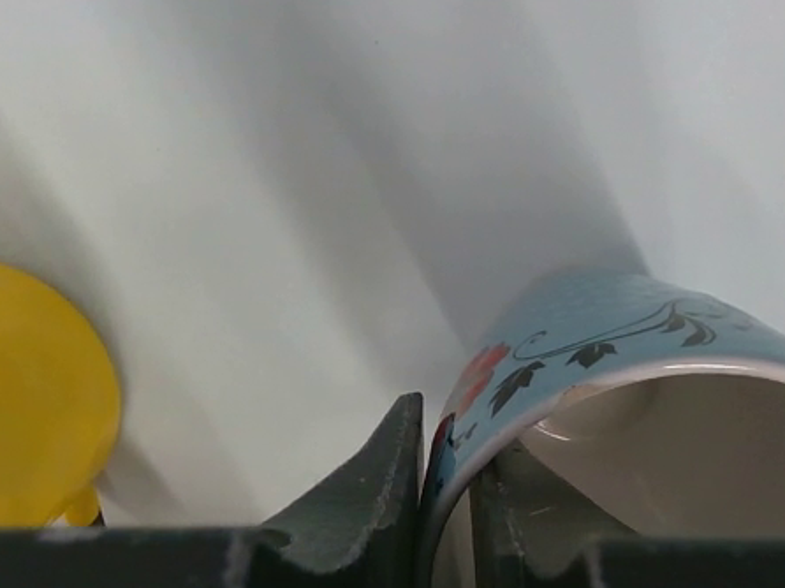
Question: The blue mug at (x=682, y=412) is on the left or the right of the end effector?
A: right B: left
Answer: A

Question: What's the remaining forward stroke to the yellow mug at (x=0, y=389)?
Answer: 1.2 centimeters.

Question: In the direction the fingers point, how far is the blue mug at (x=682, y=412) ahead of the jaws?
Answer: 1.6 centimeters.

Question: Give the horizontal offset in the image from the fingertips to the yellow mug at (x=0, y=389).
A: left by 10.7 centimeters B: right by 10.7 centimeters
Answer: A

